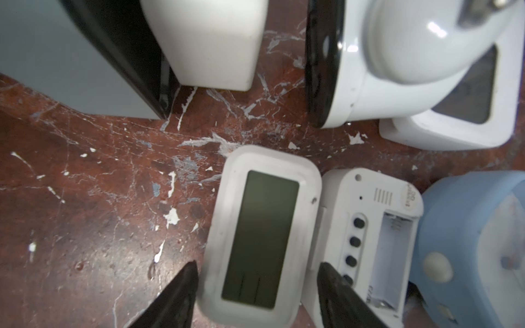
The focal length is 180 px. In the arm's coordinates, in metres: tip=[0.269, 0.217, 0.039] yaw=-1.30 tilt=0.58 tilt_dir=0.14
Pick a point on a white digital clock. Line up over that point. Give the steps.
White digital clock: pixel (261, 233)
Spot straight below the gripper: (257, 269)
Offset right in the image ~ 0.002 m
Offset up in the image ~ 0.018 m
Image right, in the arm's axes = (cos(yaw), sin(yaw)) = (cos(-1.30), sin(-1.30)) = (0.267, -0.964)
Image up, in the arm's axes = (-sin(yaw), cos(yaw)) = (0.964, 0.267)
Move = offset right * image right + offset up * image up = 0.002 * (0.267, -0.964) + 0.018 * (0.964, 0.267) = (0.018, 0.003) m
New position = tip + move = (0.269, 0.217) + (0.018, 0.003) = (0.287, 0.220) m
Length of the move = sqrt(0.018**2 + 0.003**2) = 0.018 m
Lined up before moving (within 0.02 m)? 0.018 < 0.02, so yes
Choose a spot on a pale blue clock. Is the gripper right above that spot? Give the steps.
Pale blue clock: pixel (468, 241)
Spot straight below the gripper: (257, 269)
Offset right in the image ~ 0.105 m
Offset up in the image ~ 0.015 m
Image right, in the arm's axes = (cos(yaw), sin(yaw)) = (cos(-1.30), sin(-1.30)) = (0.267, -0.964)
Image up, in the arm's axes = (-sin(yaw), cos(yaw)) = (0.964, 0.267)
Move = offset right * image right + offset up * image up = 0.105 * (0.267, -0.964) + 0.015 * (0.964, 0.267) = (0.042, -0.097) m
New position = tip + move = (0.269, 0.217) + (0.042, -0.097) = (0.311, 0.120) m
Length of the move = sqrt(0.042**2 + (-0.097)**2) = 0.106 m
Lined up (within 0.02 m)? 0.106 >= 0.02, so no
